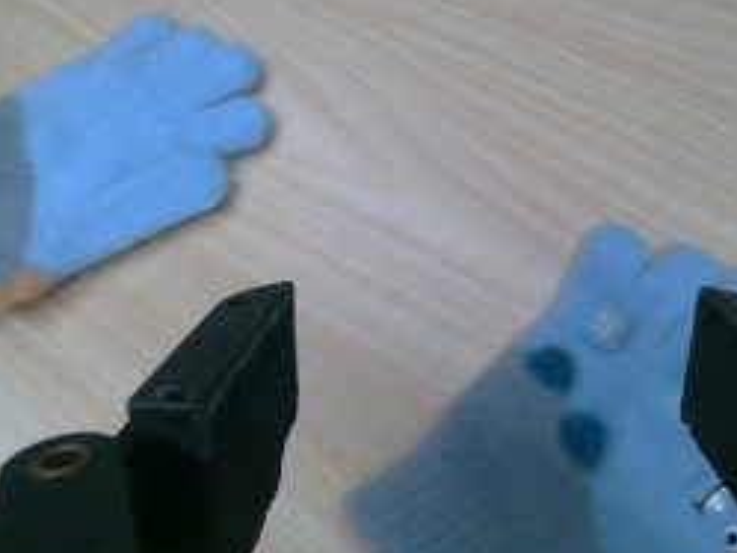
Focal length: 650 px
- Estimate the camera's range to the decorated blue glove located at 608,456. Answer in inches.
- 6.0 inches.
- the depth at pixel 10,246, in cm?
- 19.8 centimetres.
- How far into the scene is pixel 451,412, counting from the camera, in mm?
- 166 millimetres.
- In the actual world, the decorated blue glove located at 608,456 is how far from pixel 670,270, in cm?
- 6.0 centimetres.
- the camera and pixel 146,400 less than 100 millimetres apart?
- Yep.
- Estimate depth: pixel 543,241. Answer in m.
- 0.194 metres.
